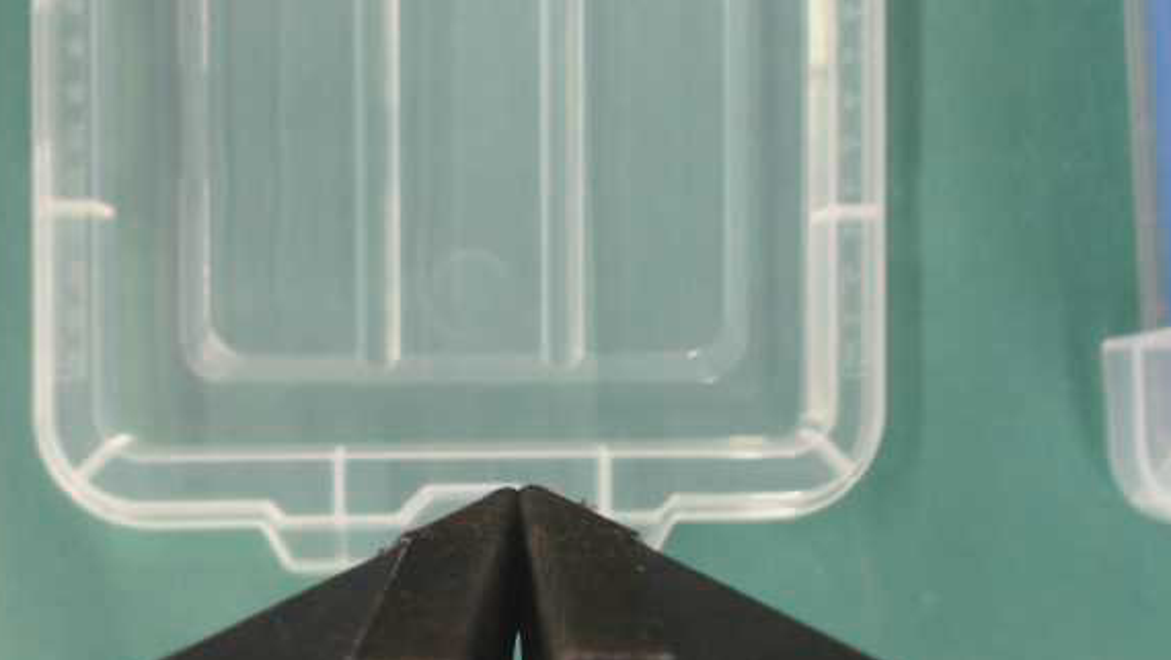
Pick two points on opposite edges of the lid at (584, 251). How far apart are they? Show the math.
Physical size ≈ 19.5 cm
Edges: (35, 251), (882, 251)
Size in pixels = 882 - 35 = 847 px
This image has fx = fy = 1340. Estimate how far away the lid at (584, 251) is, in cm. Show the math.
Depth = focal length × physical size / size in pixels = 1340 × 19.5 / 847 = 30.9 cm
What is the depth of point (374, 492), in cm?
30.2
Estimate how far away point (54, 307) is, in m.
0.301
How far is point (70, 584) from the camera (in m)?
0.305
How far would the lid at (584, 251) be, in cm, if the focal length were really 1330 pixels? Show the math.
Depth = focal length × physical size / size in pixels = 1330 × 19.5 / 847 = 30.6 cm
